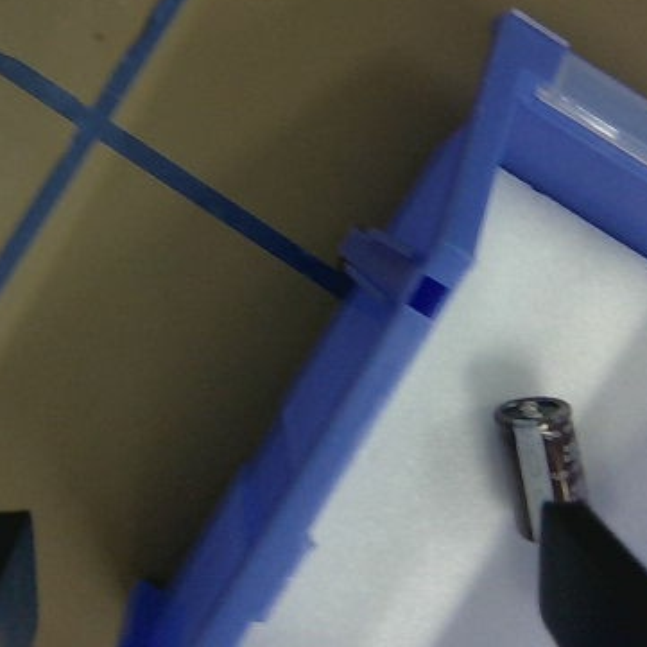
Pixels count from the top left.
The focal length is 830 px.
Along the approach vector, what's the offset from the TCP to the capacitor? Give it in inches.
7.8 inches.
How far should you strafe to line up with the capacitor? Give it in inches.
4.9 inches right.
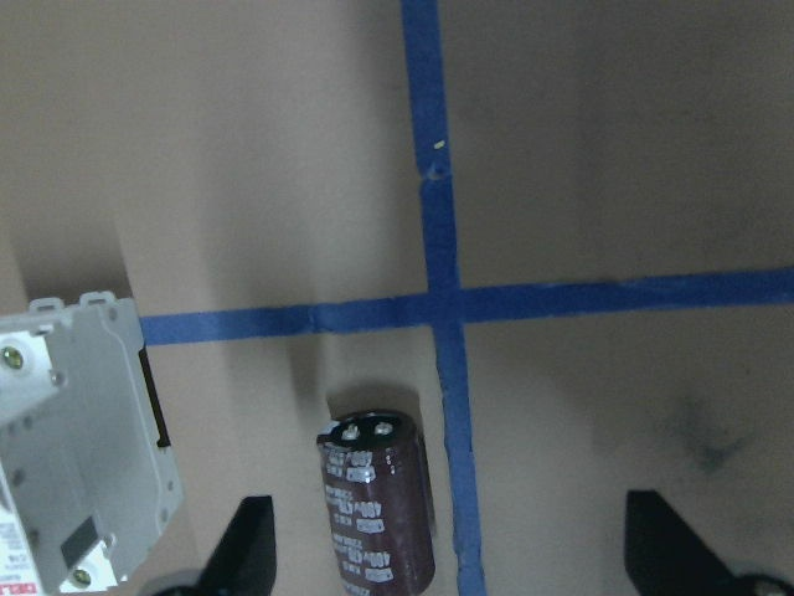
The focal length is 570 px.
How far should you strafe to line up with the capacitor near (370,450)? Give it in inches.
0.8 inches left.
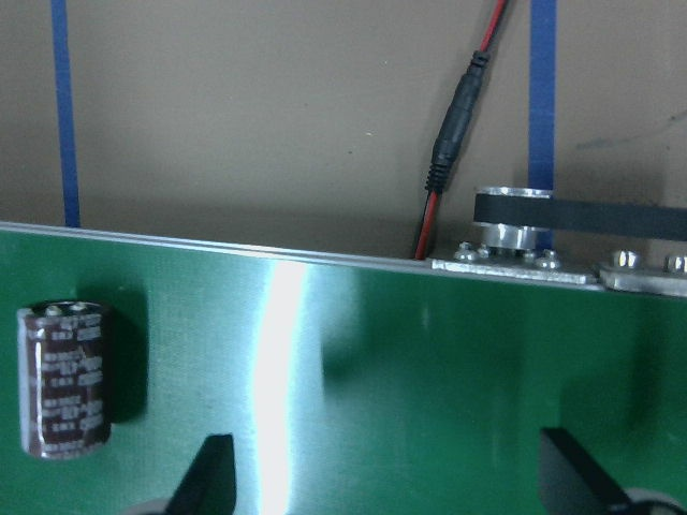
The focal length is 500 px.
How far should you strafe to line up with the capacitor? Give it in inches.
4.4 inches left.
